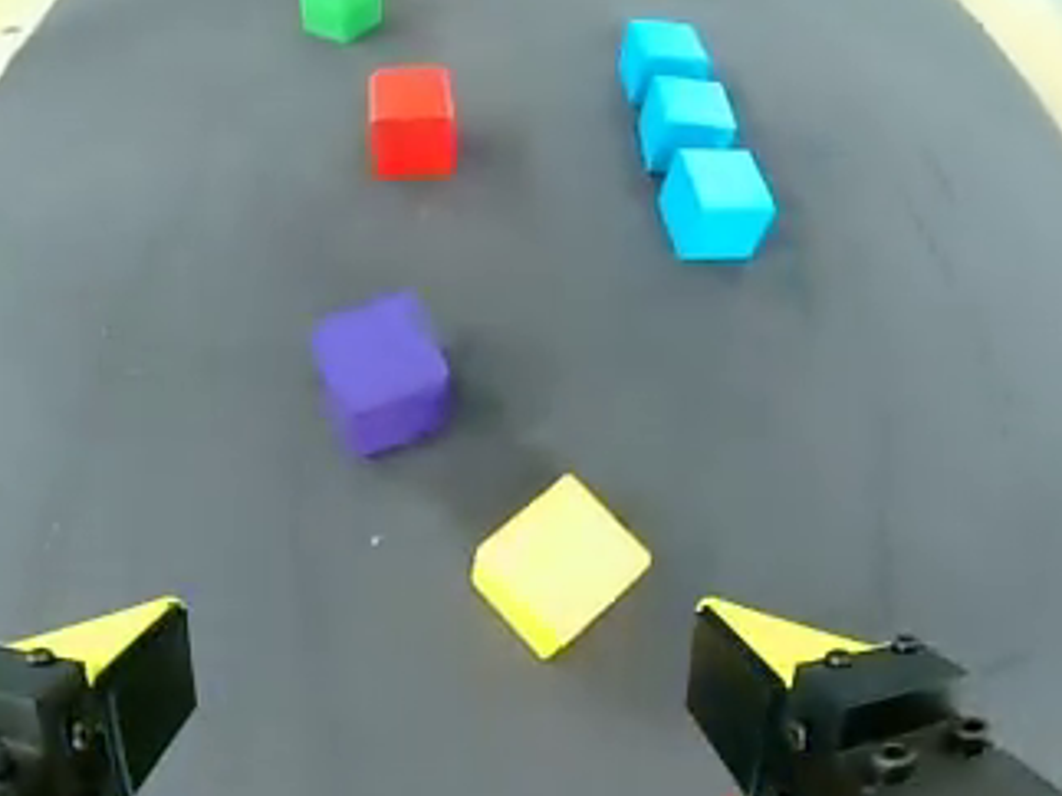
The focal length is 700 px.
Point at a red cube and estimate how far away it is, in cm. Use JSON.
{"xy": [409, 120], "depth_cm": 23.4}
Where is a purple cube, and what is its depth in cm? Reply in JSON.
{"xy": [383, 370], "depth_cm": 18.0}
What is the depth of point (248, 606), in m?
0.176
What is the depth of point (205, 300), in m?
0.227
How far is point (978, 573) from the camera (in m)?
0.180
